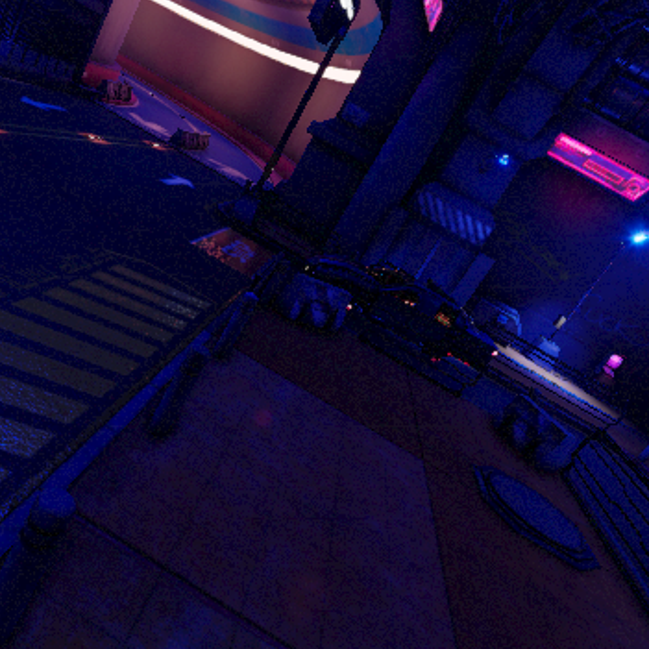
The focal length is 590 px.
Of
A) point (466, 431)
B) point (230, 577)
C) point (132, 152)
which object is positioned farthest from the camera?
point (132, 152)

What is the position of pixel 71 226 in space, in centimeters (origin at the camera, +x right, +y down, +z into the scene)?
(-485, -187, 1067)

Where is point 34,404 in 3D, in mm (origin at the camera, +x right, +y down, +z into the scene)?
(-2953, 810, 5649)

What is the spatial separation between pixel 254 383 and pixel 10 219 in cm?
512

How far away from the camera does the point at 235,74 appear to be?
55.5 metres

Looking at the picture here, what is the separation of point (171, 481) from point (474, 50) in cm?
2136

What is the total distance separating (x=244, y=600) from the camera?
15.8ft

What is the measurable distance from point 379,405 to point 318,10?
904 centimetres

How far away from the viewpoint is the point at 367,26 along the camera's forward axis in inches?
1364

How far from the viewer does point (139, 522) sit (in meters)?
4.84

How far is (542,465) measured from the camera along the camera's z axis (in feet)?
41.2

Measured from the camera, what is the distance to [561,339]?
26119 millimetres

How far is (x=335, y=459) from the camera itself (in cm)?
792

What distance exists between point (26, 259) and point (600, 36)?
18.2 metres

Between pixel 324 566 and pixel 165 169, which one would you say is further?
pixel 165 169

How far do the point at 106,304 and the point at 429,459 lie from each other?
222 inches

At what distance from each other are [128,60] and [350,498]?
218 feet

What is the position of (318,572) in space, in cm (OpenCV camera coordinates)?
(-9, 234, 567)

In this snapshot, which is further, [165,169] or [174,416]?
[165,169]

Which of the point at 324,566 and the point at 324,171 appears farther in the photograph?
the point at 324,171

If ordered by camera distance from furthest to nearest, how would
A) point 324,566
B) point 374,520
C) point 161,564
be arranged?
point 374,520 → point 324,566 → point 161,564

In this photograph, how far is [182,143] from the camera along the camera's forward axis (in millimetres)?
28536

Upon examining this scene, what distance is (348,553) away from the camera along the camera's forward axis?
6.22 m
